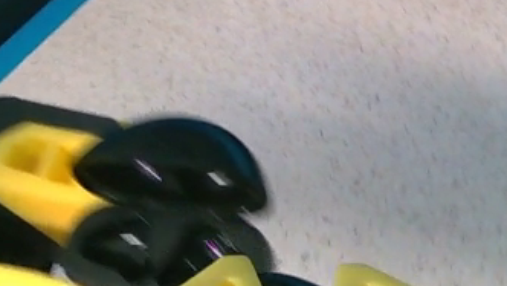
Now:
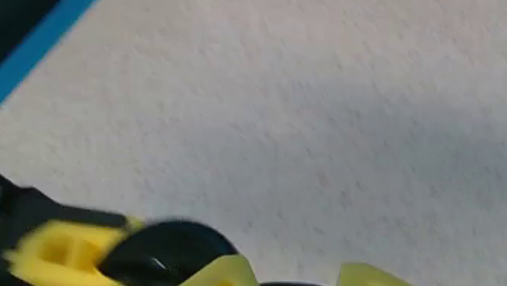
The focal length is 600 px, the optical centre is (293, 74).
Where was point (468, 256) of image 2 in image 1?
[491, 255]
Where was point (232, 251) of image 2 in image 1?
moved
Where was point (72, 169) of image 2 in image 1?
hidden
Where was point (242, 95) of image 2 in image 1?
[255, 74]
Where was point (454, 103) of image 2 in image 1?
[483, 91]
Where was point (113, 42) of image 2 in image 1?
[127, 15]
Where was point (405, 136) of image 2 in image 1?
[428, 124]
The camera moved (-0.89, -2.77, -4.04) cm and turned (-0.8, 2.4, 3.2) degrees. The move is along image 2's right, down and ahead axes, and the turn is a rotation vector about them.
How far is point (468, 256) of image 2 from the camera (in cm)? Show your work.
In image 1: (491, 255)
Lens distortion: small
Corrected for the turn = (491, 255) rotated by (0.8, -2.4, -3.2) degrees = (472, 233)
Parallax in y = 233 - 256 = -23 px
Pixels from centre = 233 - 74 = 159 px
Depth = (focal length * move down - pixels from centre * move ahead) / parallax = (600 * (-2.77) - 159 * (-4.04)) / (-23) = (-1662 - (-642.36)) / (-23) = -1019.64 / (-23) = 44.3 cm
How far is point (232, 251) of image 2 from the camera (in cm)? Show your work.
In image 1: it moved, so can't triangulate
Depth by eye: about 17.7 cm
